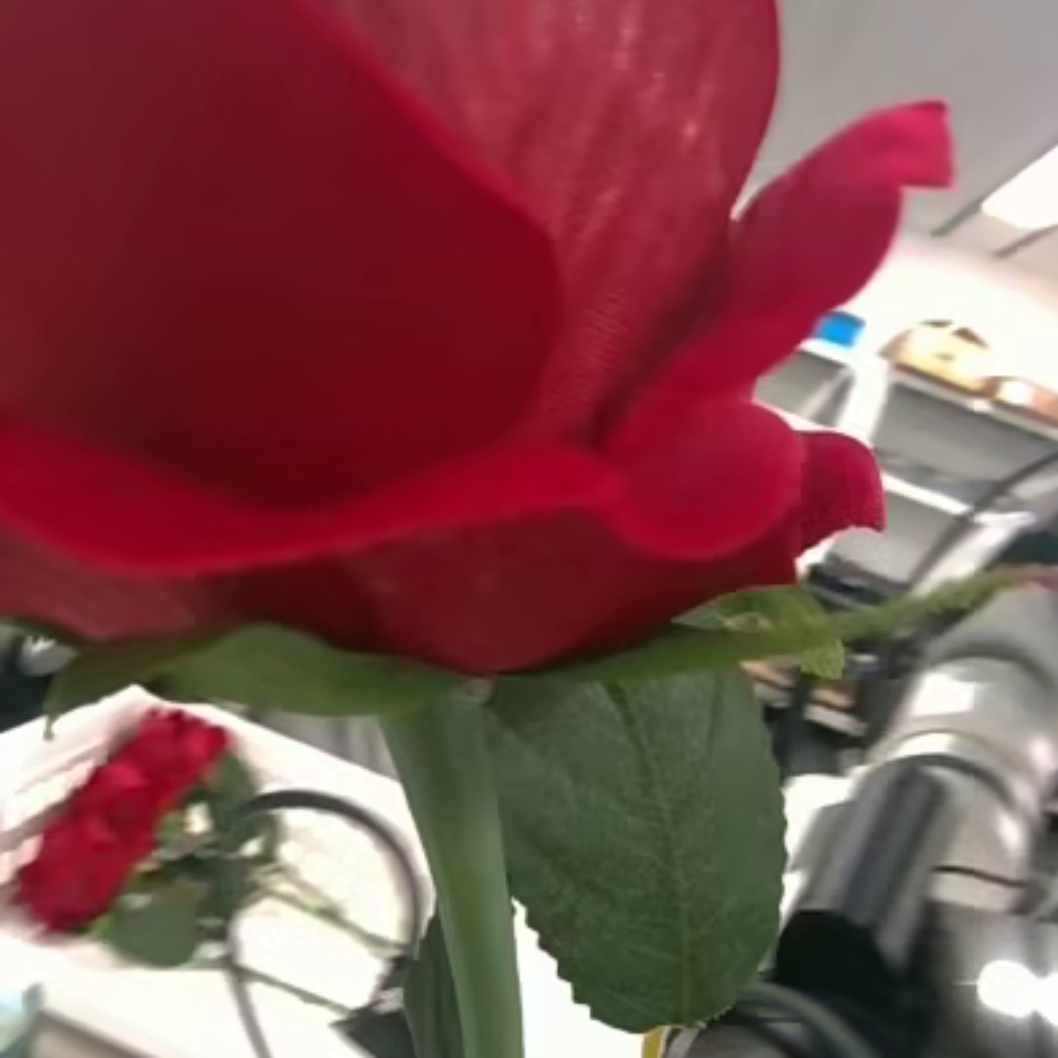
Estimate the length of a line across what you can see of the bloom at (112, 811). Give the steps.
Real span: about 6.0 cm
Edge pixels: (79, 787), (153, 842)
Span in pixels = sqrt((153 - 79)^2 + (842 - 787)^2) = 92 px
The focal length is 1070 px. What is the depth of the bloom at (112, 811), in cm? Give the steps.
Depth = focal length * real span / span in pixels = 1070 * 6.0 / 92 = 69.8 cm
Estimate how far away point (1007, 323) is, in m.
4.51
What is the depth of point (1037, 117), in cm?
365.4
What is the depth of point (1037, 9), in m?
3.07
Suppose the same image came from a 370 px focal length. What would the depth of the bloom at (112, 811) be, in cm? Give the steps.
Depth = focal length * real span / span in pixels = 370 * 6.0 / 92 = 24.1 cm
